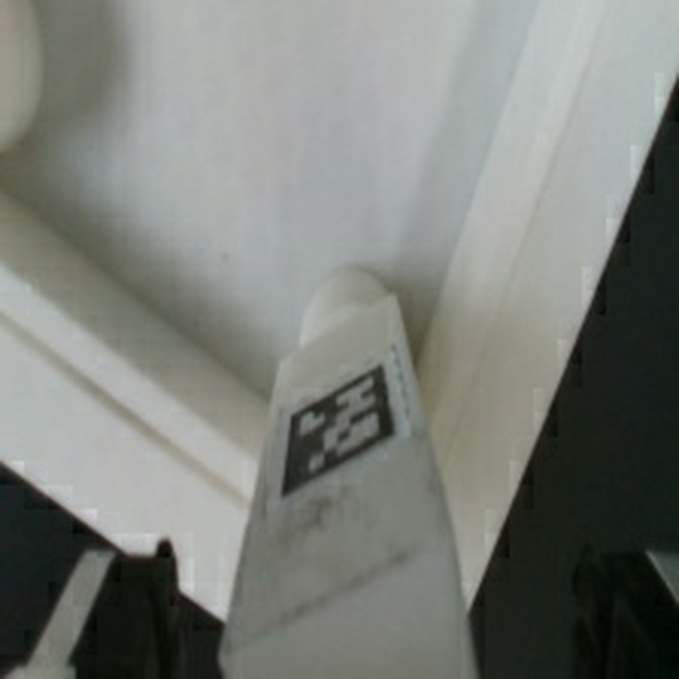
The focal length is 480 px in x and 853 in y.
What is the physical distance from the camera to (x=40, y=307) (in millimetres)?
118

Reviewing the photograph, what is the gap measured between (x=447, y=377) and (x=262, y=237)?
58mm

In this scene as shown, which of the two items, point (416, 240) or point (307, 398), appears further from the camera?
point (416, 240)

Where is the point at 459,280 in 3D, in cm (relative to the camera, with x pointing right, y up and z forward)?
(3.2, 0.8, 13.3)

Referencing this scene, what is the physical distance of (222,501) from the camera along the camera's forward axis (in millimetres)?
129

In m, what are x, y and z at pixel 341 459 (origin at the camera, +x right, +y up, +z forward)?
(-0.001, -0.011, 0.077)

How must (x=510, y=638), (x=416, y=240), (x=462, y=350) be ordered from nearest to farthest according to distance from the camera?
(x=462, y=350) < (x=416, y=240) < (x=510, y=638)

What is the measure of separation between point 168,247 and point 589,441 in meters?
0.137

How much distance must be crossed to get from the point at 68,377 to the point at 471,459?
104 mm

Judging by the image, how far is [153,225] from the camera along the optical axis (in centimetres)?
14.0

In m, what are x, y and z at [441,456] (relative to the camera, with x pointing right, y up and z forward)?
(0.025, -0.018, 0.126)

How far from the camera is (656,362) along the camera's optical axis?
0.154 metres

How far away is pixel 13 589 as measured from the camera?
0.162m

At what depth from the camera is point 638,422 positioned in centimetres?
15.7

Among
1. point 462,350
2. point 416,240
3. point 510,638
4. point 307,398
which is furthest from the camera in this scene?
point 510,638

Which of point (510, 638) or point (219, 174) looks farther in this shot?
point (510, 638)

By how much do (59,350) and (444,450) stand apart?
0.099 metres

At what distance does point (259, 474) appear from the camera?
0.281ft

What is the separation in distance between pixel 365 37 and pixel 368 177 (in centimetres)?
2.1

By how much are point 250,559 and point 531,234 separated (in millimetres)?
82

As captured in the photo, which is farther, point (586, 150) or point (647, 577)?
point (586, 150)

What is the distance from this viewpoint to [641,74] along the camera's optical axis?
110mm

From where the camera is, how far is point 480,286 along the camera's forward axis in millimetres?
119
